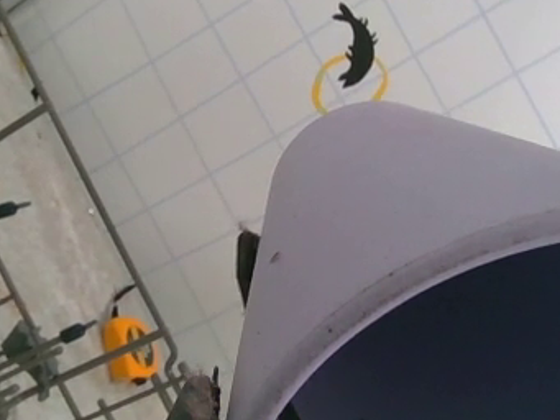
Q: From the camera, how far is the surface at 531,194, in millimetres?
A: ~75 mm
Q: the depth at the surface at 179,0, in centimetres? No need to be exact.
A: ~69 cm
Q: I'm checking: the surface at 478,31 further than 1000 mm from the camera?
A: Nope
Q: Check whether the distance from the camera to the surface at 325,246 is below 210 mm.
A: Yep
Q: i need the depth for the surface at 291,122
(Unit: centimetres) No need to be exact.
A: ~69 cm
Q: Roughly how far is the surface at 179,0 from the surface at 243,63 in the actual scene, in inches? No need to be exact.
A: ~4 in
